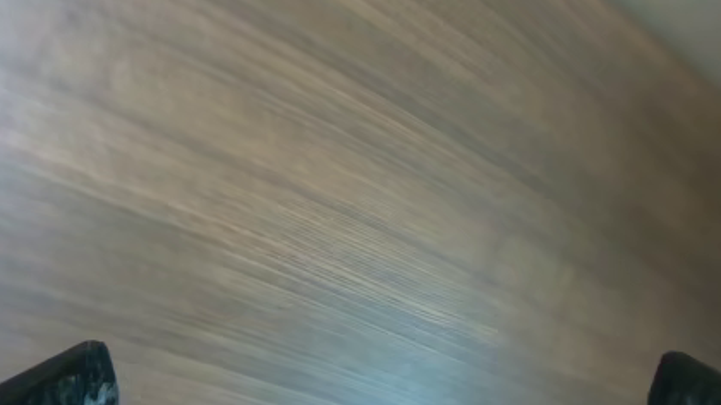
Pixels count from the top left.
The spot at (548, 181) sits 20.9 inches from the camera.
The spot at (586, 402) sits 21.5 inches from the camera.
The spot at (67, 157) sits 13.8 inches from the camera.
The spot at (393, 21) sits 18.0 inches from the camera.
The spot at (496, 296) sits 19.7 inches from the camera.
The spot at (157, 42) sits 14.8 inches from the camera.
